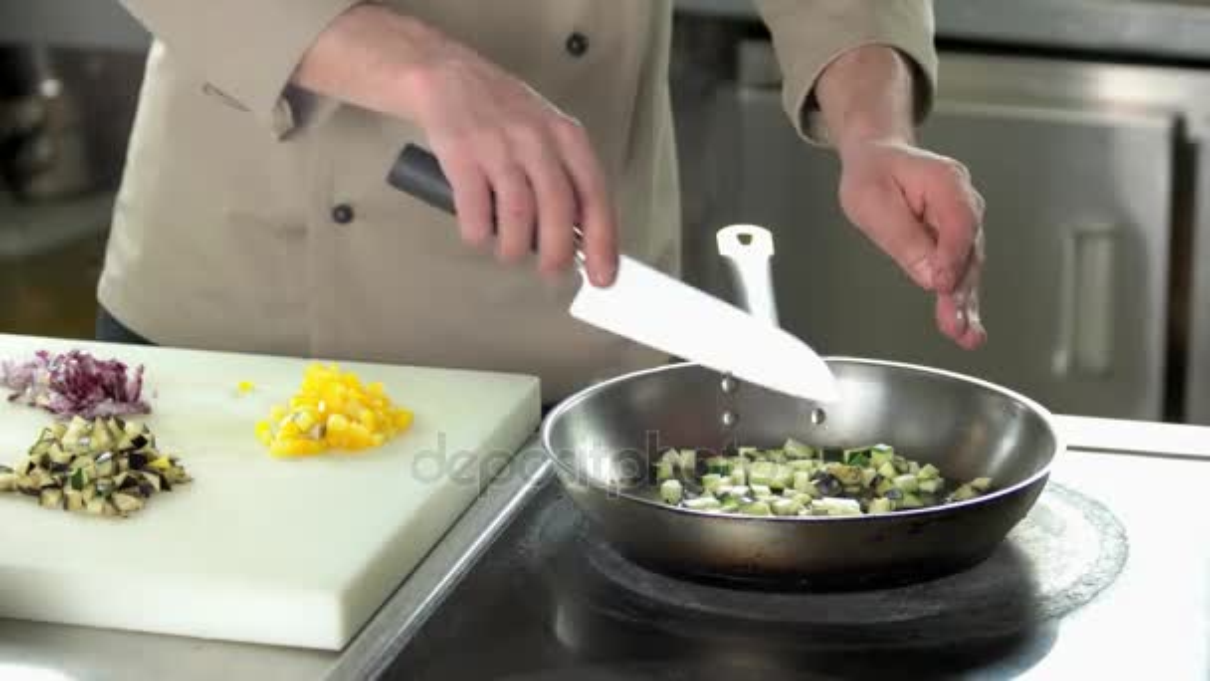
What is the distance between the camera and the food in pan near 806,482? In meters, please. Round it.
1.6 meters
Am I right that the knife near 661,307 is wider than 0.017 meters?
yes
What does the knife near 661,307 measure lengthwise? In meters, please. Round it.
0.3 meters
